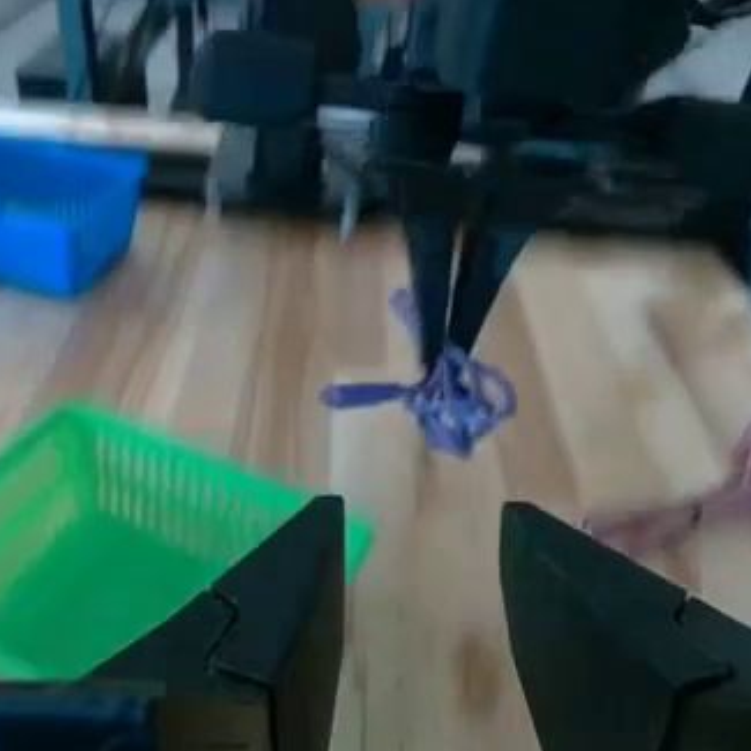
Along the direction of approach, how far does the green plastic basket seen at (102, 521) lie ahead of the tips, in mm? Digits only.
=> 214
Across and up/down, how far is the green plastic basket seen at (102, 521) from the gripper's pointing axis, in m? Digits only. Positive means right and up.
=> -0.129, -0.109
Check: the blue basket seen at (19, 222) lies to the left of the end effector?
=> Yes.
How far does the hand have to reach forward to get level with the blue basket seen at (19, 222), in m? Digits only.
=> 0.379
